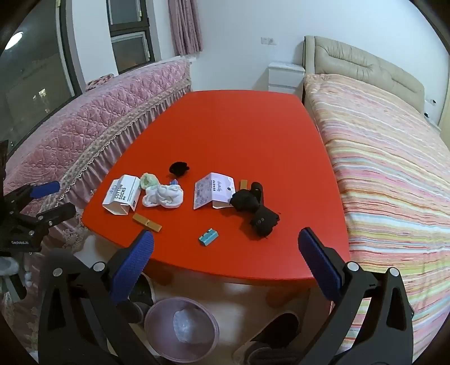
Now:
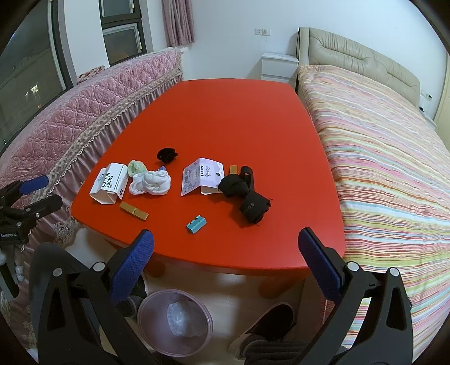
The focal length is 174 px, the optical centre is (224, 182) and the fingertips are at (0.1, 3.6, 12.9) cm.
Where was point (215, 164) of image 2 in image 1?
[226, 179]
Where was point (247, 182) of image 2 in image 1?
[257, 197]
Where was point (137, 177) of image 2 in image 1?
[150, 190]
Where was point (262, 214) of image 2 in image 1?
[271, 227]
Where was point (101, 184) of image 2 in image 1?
[114, 196]
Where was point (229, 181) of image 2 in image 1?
[241, 197]
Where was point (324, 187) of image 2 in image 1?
[330, 199]
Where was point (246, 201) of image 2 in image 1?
[256, 216]
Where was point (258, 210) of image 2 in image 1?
[268, 224]
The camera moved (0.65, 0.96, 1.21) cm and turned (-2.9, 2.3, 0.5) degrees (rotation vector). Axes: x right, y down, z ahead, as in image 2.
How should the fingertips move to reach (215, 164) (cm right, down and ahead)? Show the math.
Same point in image 1: (226, 179)
Lens distortion: small
Corrected for the turn = (226, 179) rotated by (2.9, -2.3, -0.5) degrees = (219, 170)
Shift in y = 170 − 164 = 6 px, too small to triangulate
Depth by eye ≈ 30.3 cm
Right of the camera = (x − centre x) × depth / focal length = (215 − 224) × 30.3 / 174 = -1.6 cm
Down from the camera = (y − centre y) × depth / focal length = (164 − 182) × 30.3 / 174 = -3.1 cm
Offset = (right, down, depth) − fingertips = (-1.6, -3.1, 30.3) − (0.1, 3.6, 12.9) = (-1.7, -6.7, 17.4) cm
Between the fingers? no
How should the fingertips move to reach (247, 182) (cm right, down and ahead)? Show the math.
Same point in image 1: (257, 197)
Lens distortion: small
Corrected for the turn = (257, 197) rotated by (2.9, -2.3, -0.5) degrees = (250, 188)
Shift in y = 188 − 182 = 6 px, too small to triangulate
Depth by eye ≈ 25.0 cm
Right of the camera = (x − centre x) × depth / focal length = (247 − 224) × 25.0 / 174 = 3.3 cm
Down from the camera = (y − centre y) × depth / focal length = (182 − 182) × 25.0 / 174 = 0.0 cm
Offset = (right, down, depth) − fingertips = (3.3, 0.0, 25.0) − (0.1, 3.6, 12.9) = (3.2, -3.6, 12.1) cm
Between the fingers? no
